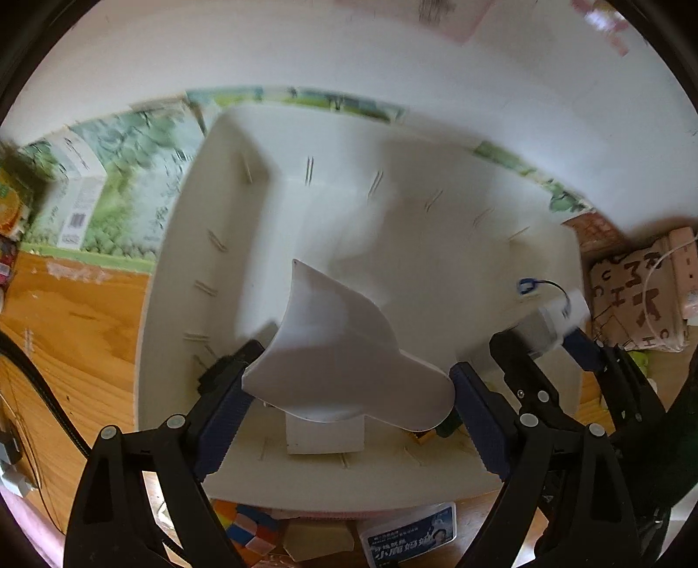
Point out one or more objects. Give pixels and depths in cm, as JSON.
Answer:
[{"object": "white bin", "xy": [183, 271], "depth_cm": 14.4}]

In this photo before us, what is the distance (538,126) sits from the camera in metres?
0.126

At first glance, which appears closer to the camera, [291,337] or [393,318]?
[291,337]

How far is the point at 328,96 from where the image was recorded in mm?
140

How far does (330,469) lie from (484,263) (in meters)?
0.237

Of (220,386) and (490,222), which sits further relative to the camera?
(490,222)

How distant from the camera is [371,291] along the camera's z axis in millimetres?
225

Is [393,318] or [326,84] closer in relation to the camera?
[326,84]

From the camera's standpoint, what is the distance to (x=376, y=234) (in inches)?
9.27

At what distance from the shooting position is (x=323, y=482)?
0.137 m

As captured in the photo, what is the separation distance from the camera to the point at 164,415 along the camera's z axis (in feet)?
0.397

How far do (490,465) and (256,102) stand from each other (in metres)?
0.227

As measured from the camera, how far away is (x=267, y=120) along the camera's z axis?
0.158 metres

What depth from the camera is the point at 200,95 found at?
0.128 meters

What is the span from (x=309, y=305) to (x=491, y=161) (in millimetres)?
183

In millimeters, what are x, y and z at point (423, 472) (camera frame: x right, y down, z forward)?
(53, 130, 157)

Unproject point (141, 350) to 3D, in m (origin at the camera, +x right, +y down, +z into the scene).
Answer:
(-0.106, 0.029, 0.105)

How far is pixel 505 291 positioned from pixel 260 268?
24.4cm
